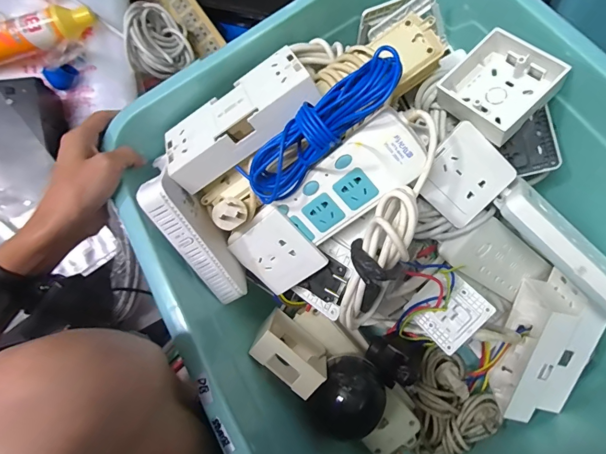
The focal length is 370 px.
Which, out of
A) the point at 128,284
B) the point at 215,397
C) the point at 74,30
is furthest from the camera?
the point at 74,30

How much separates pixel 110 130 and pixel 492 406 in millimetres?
597

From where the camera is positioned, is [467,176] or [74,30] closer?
[467,176]

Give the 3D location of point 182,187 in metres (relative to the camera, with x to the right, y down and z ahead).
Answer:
(-0.122, -0.040, 0.382)

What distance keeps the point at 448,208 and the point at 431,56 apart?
0.508 ft

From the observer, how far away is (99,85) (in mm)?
633

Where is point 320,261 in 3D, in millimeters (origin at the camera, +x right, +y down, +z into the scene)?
(20, 39, 408)

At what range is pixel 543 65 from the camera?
1.156 ft

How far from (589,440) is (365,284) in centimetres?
34.2

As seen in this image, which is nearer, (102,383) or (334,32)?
(102,383)

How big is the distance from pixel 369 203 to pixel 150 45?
0.506m

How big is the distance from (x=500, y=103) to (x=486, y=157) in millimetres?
58

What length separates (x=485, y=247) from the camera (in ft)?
1.391

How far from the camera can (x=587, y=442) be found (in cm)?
41.0

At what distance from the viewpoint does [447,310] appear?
1.442 feet

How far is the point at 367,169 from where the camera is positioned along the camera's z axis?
35.5 cm

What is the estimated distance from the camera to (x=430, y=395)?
1.633ft

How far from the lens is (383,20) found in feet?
1.385

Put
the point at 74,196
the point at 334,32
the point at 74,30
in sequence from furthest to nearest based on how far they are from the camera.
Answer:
the point at 74,30 > the point at 334,32 > the point at 74,196

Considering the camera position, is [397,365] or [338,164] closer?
[338,164]

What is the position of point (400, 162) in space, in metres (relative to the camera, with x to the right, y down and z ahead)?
(0.093, -0.061, 0.342)

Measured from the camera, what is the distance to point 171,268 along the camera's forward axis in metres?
0.379

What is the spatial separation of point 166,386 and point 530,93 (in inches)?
16.95
